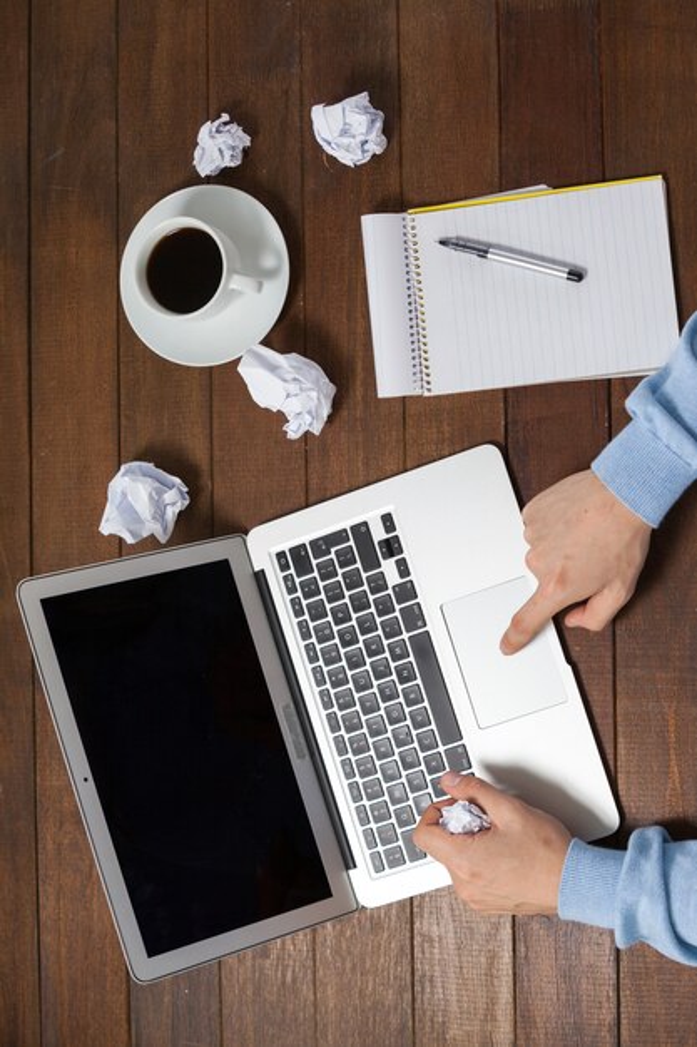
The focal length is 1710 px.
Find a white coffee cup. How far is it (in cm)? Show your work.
Pixel: (189, 273)
Endpoints: (136, 260), (261, 286)
Apparent size = sqrt((261 - 136)^2 + (286 - 260)^2) = 128 px
Actual size: about 10.1 cm
Distance = focal length * actual size / apparent size = 1710 * 10.1 / 128 = 134.9 cm
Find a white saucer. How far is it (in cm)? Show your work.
Pixel: (241, 308)
Endpoints: (183, 362), (244, 193)
Apparent size = sqrt((244 - 183)^2 + (362 - 193)^2) = 180 px
Actual size: about 14.6 cm
Distance = focal length * actual size / apparent size = 1710 * 14.6 / 180 = 138.7 cm
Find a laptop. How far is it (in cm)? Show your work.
Pixel: (305, 706)
Endpoints: (84, 806), (530, 591)
Apparent size = sqrt((530 - 84)^2 + (806 - 591)^2) = 495 px
Actual size: about 39.3 cm
Distance = focal length * actual size / apparent size = 1710 * 39.3 / 495 = 135.8 cm
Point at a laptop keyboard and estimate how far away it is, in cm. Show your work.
Pixel: (373, 679)
Endpoints: (343, 529), (413, 860)
Apparent size = sqrt((413 - 343)^2 + (860 - 529)^2) = 338 px
Actual size: about 27.1 cm
Distance = focal length * actual size / apparent size = 1710 * 27.1 / 338 = 137.1 cm
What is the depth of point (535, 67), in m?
1.391
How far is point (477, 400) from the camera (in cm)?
138.6
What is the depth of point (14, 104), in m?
1.480
